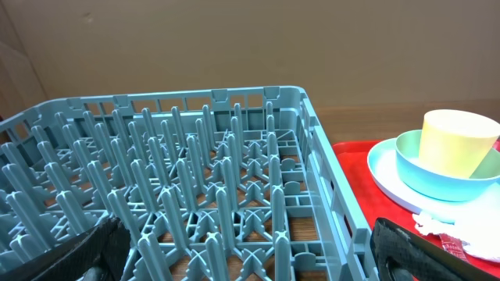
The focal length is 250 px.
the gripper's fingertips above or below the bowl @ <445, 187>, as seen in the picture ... below
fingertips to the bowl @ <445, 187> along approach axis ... 7 in
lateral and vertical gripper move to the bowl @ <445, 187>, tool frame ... 9 in right; 4 in down
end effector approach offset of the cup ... 8 in
